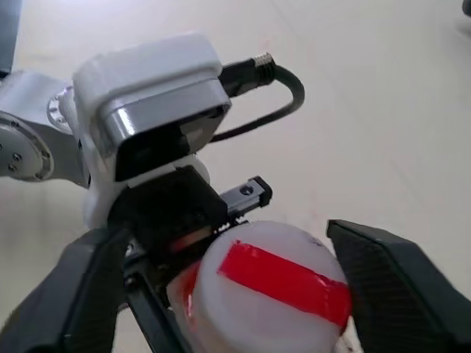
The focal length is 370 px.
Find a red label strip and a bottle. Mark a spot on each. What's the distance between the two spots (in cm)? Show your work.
Red label strip: at (289, 282), depth ≈ 8.9 cm
Bottle: at (260, 309), depth ≈ 8.7 cm
Gap in the image plane ≈ 0.9 cm
Depth gap = 8.9 − 8.7 = 0.2 cm
Distance = √(gap in the image plane² + depth gap²) = √(0.9² + 0.2²) = 0.9 cm
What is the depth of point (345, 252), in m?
0.094
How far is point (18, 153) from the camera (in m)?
0.227
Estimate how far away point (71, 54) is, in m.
0.490
